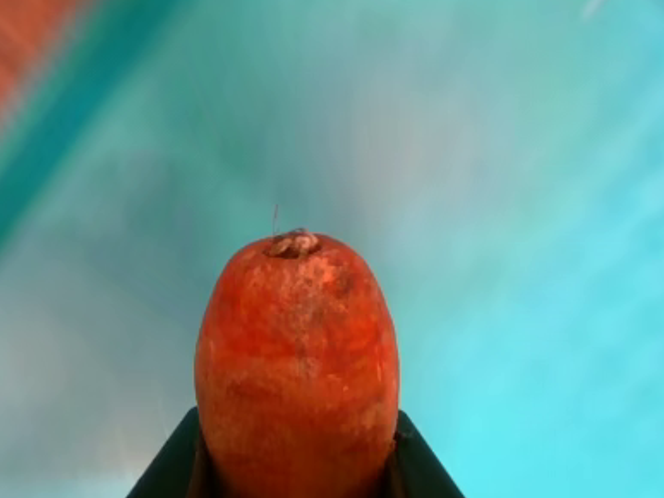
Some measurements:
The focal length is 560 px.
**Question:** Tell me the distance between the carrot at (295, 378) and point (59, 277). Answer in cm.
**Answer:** 9.6 centimeters

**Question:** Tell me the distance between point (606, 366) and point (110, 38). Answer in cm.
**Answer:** 16.5 centimeters

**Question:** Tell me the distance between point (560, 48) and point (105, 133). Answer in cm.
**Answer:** 11.8 centimeters

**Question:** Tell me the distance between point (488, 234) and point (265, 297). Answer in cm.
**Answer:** 9.9 centimeters

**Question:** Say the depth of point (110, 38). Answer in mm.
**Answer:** 129 millimeters

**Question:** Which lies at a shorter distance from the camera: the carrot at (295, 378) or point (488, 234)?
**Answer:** The carrot at (295, 378)

